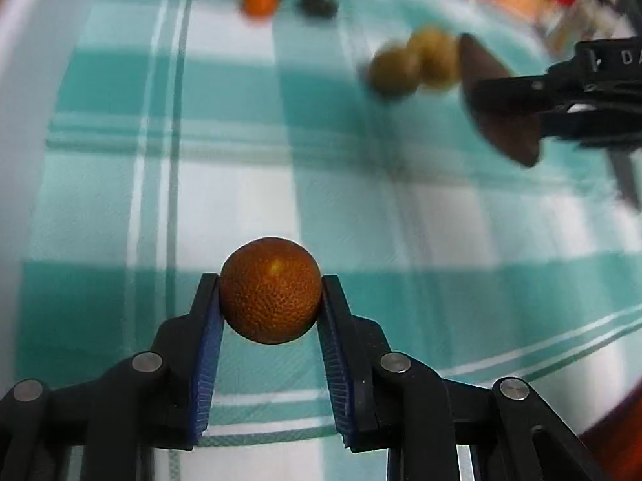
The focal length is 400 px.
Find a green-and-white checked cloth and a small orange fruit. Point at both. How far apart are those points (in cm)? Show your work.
Green-and-white checked cloth: at (202, 131), depth ≈ 27.1 cm
Small orange fruit: at (270, 286), depth ≈ 10.1 cm
Offset in the image plane ≈ 7.8 cm
Depth offset = 27.1 - 10.1 = 17.0 cm
Total distance = √(offset in the image plane² + depth offset²) = √(7.8² + 17.0²) = 18.7 cm
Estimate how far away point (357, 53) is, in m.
0.364
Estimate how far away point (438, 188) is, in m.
0.301
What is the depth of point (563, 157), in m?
0.386
